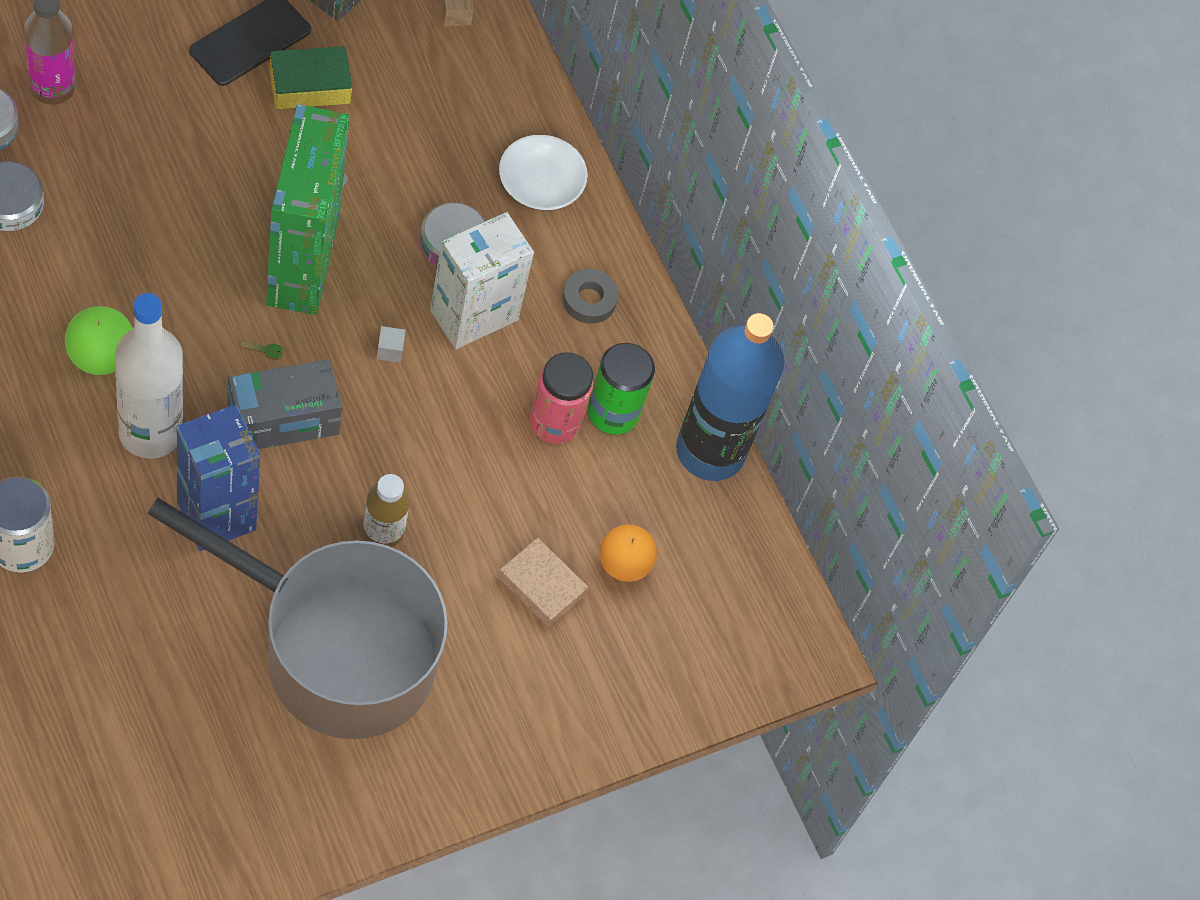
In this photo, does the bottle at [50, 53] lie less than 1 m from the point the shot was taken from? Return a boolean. False
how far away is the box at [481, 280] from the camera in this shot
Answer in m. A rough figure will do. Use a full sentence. The distance between the lens and the box at [481, 280] is 3.1 m.
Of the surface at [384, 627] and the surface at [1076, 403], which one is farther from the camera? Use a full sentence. Ranking the surface at [1076, 403] and the surface at [384, 627] by depth, the farther comes out as the surface at [1076, 403].
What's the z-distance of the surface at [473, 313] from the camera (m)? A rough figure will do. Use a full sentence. The surface at [473, 313] lies at roughly 3.2 m from the camera.
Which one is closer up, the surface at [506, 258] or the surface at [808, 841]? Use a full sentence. From the camera's viewpoint, the closer of the surface at [506, 258] and the surface at [808, 841] is the surface at [506, 258].
